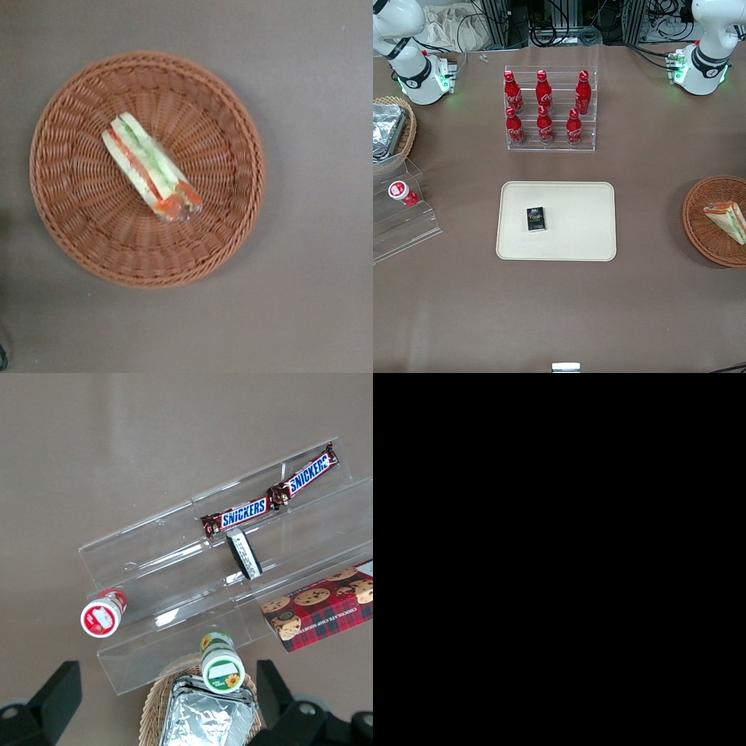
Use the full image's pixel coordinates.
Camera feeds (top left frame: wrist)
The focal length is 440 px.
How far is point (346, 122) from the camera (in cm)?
59.7
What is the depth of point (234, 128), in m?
0.556
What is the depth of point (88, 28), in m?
0.558
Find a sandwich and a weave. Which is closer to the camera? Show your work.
Sandwich: pixel (150, 166), depth: about 49.6 cm
Weave: pixel (93, 215), depth: about 59.9 cm
Comparison: 49.6 < 59.9
Closer: sandwich
